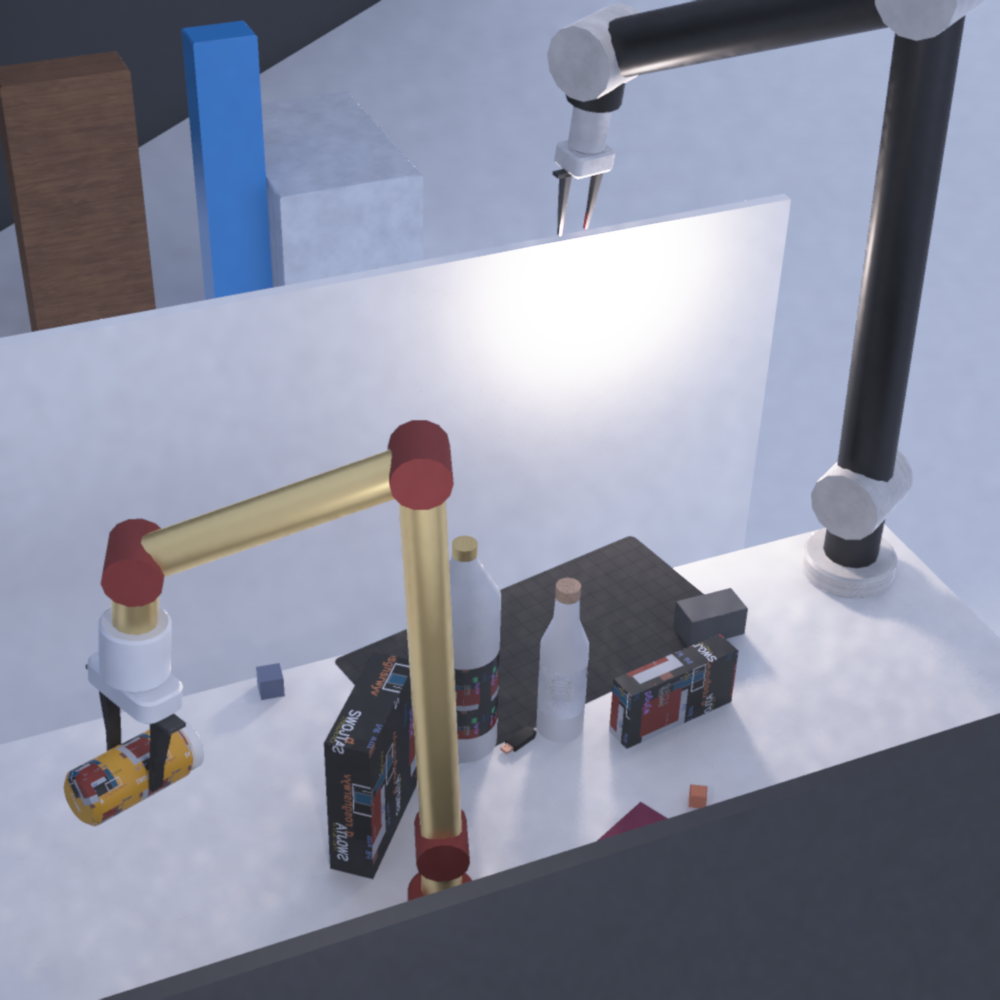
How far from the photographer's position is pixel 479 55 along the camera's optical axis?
5.82 metres

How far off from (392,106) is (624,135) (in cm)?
75.3

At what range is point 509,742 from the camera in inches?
84.60

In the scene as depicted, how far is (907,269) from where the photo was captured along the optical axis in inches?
84.19

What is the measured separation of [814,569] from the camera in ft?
7.92

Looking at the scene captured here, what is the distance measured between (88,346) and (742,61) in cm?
403.4

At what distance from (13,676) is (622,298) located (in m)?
1.07

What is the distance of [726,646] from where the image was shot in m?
2.18

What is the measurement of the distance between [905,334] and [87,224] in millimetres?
2389

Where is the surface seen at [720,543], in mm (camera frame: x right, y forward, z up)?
(385, 2985, -76)

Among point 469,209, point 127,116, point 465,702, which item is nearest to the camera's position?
point 465,702

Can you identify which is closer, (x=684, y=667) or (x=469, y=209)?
(x=684, y=667)

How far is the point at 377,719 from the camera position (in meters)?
1.90

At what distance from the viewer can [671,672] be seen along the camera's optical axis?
2141 millimetres

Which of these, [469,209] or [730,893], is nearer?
[730,893]

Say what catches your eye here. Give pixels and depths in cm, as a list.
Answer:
- box (672, 690): 214.4 cm

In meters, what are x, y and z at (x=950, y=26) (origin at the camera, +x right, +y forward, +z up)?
(0.517, 1.963, 0.543)

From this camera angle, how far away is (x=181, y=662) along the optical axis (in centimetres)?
263.8
